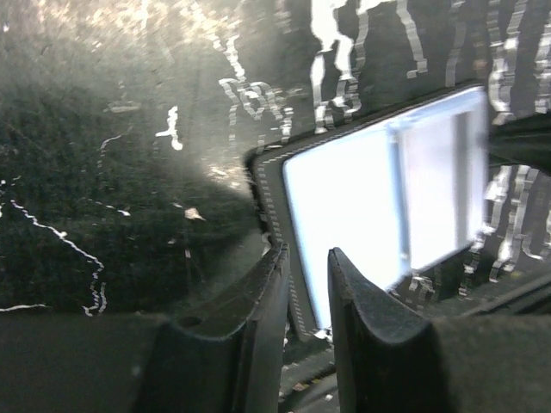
aim check on the small black bifold card holder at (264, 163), tolerance 1 centimetre
=> no
Camera distance of the small black bifold card holder?
=> 16.1 centimetres
